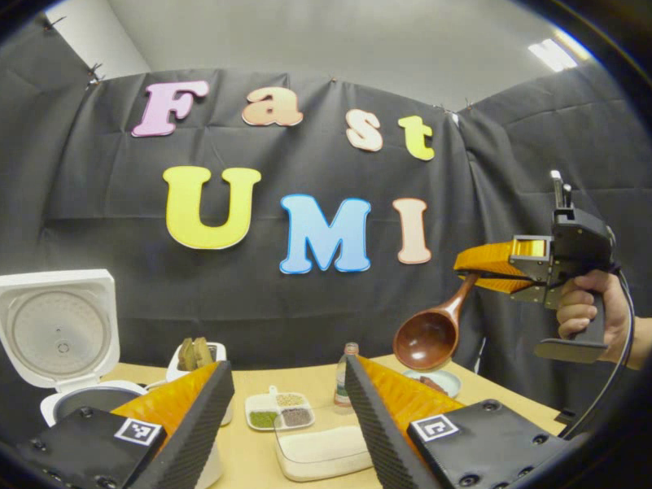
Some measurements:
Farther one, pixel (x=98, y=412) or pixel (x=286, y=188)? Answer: pixel (x=286, y=188)
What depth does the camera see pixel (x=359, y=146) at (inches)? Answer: 40.5
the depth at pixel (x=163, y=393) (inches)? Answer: 3.2
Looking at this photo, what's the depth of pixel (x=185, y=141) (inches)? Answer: 32.5
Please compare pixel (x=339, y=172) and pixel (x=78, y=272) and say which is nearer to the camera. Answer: pixel (x=78, y=272)
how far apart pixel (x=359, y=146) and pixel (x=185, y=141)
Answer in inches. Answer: 27.8
